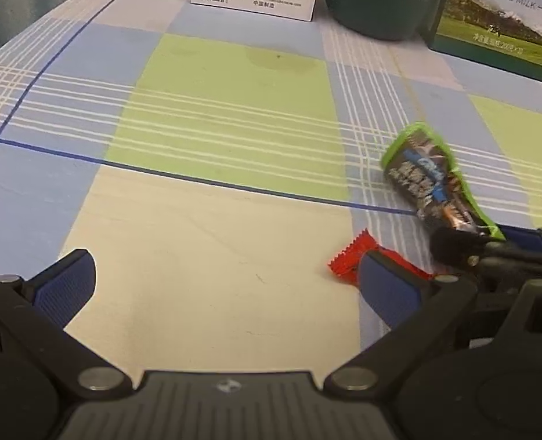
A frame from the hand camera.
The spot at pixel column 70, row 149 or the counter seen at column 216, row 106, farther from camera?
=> counter seen at column 216, row 106
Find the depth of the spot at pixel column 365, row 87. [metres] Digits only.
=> 0.351
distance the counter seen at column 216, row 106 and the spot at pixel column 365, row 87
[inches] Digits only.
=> 5.4
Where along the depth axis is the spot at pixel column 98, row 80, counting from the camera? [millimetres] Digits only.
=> 289
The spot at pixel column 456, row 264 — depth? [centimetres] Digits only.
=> 19.1
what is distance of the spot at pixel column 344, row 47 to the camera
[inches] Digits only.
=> 15.9
